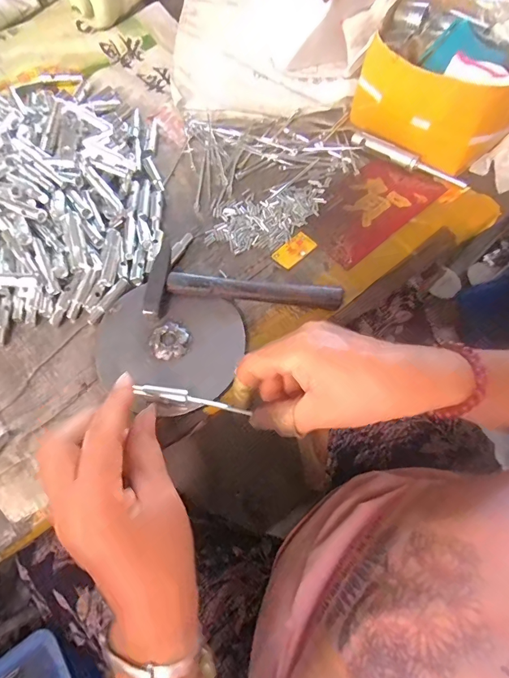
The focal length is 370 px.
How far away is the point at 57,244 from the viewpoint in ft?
1.103

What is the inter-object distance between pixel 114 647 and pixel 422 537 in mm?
216

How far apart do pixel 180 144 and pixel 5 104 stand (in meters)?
0.194

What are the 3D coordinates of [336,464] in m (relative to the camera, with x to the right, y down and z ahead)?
(0.113, 0.173, 0.503)

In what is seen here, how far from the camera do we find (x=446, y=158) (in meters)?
0.399

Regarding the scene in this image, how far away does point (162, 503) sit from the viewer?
235 millimetres

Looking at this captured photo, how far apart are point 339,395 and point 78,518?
173 mm

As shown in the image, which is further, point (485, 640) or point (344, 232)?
point (344, 232)

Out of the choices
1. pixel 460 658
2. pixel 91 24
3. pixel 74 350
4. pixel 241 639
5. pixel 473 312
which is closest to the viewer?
pixel 460 658

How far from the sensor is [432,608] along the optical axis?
0.226 metres

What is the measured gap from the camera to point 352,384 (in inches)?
9.72

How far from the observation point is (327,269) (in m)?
0.362

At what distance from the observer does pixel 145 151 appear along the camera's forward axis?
1.384ft

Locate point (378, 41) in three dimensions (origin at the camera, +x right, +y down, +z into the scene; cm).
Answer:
(12.6, -30.2, 37.1)

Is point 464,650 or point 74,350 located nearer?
point 464,650

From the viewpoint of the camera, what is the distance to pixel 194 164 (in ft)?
1.375

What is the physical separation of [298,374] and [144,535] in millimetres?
138

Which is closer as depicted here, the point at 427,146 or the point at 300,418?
the point at 300,418

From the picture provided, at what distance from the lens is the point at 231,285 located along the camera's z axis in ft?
1.089

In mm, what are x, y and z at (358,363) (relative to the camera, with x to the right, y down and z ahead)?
(70, 16, 244)

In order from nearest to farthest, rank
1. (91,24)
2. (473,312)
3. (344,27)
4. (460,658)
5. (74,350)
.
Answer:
1. (460,658)
2. (74,350)
3. (344,27)
4. (91,24)
5. (473,312)

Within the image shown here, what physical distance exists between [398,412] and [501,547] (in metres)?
0.100

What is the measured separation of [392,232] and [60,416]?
1.177 ft
